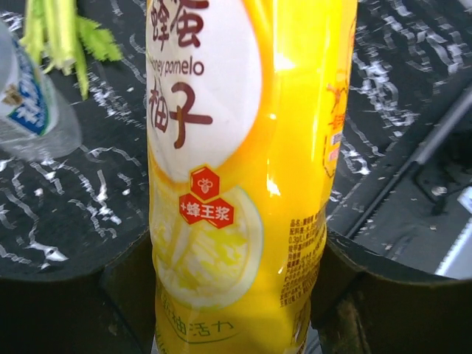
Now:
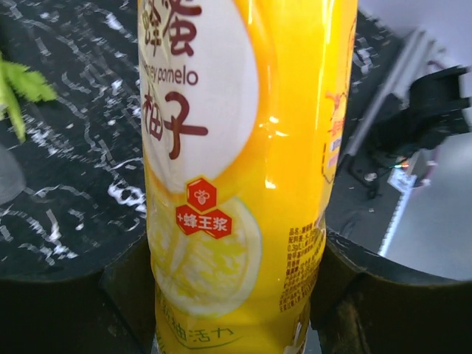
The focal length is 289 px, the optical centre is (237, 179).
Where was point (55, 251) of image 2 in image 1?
[100, 212]
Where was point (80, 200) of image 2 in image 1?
[130, 165]
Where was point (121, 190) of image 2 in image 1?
hidden
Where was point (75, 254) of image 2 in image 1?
[118, 219]
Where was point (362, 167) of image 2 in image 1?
[430, 179]
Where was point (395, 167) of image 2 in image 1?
[470, 185]
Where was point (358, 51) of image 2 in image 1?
[448, 47]
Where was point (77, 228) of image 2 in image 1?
[123, 192]
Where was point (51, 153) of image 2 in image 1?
[109, 114]
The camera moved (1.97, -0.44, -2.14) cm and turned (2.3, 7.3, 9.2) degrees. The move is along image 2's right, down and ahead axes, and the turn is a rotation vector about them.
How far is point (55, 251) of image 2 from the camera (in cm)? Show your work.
In image 1: (100, 212)
Lens distortion: small
Corrected for the turn = (100, 212) rotated by (-2.3, -7.3, -9.2) degrees = (59, 253)
Disparity in x = 59 - 55 = 4 px, too small to triangulate
Depth ≈ 31.7 cm
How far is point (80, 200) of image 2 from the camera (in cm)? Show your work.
In image 1: (130, 165)
Lens distortion: small
Corrected for the turn = (130, 165) rotated by (-2.3, -7.3, -9.2) degrees = (86, 197)
Disparity in x = 86 - 80 = 6 px, too small to triangulate
Depth ≈ 33.8 cm
